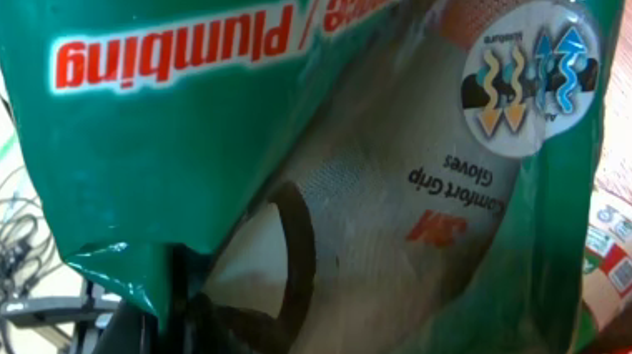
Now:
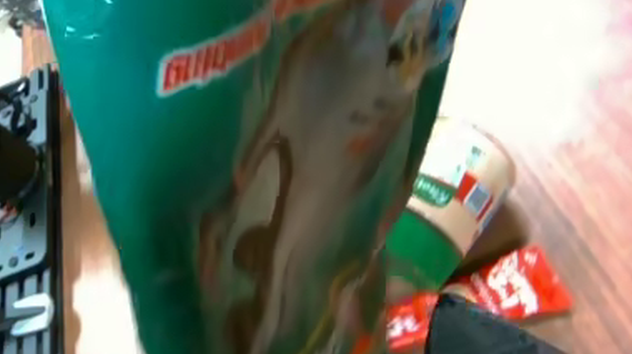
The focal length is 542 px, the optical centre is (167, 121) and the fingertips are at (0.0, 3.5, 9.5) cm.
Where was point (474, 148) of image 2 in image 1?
[627, 222]
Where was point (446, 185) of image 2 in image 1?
[592, 252]
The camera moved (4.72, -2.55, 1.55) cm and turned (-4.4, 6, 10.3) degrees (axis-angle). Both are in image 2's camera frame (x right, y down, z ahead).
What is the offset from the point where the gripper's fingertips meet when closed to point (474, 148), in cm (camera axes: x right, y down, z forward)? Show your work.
Same point in image 1: (627, 222)
Lens distortion: small
With the camera's turn undone = (627, 222) rotated by (4.4, -6, -10.3) degrees = (541, 102)
Shift in x = 541 − 474 = 67 px
Pixels from centre = 541 − 167 = 374 px
Depth = (focal length × move right − pixels from centre × move ahead) ÷ shift = (542 × 4.72 − 374 × 1.55) ÷ 67 = (2558.24 − 579.7) ÷ 67 = 1978.54 ÷ 67 = 29.5 cm
Right of the camera = (x − centre x) × depth ÷ focal length = (474 − 167) × 29.5 ÷ 542 = 16.7 cm
Down from the camera = (y − centre y) × depth ÷ focal length = (148 − 121) × 29.5 ÷ 542 = 1.5 cm
Offset = (right, down, depth) − fingertips = (16.7, 1.5, 29.5) − (0.0, 3.5, 9.5) = (16.7, -2.0, 20.0) cm
Would closing now pinch that exact spot? no
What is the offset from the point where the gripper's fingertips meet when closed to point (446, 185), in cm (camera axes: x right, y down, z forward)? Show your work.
Same point in image 1: (592, 252)
Lens distortion: small
With the camera's turn undone = (592, 252) rotated by (4.4, -6, -10.3) degrees = (515, 135)
Shift in x = 515 − 446 = 69 px
Pixels from centre = 515 − 167 = 348 px
Depth = (focal length × move right − pixels from centre × move ahead) ÷ shift = (542 × 4.72 − 348 × 1.55) ÷ 69 = (2558.24 − 539.4) ÷ 69 = 2018.84 ÷ 69 = 29.3 cm
Right of the camera = (x − centre x) × depth ÷ focal length = (446 − 167) × 29.3 ÷ 542 = 15.1 cm
Down from the camera = (y − centre y) × depth ÷ focal length = (185 − 121) × 29.3 ÷ 542 = 3.5 cm
Offset = (right, down, depth) − fingertips = (15.1, 3.5, 29.3) − (0.0, 3.5, 9.5) = (15.1, 0.0, 19.8) cm
Would closing now pinch that exact spot? no
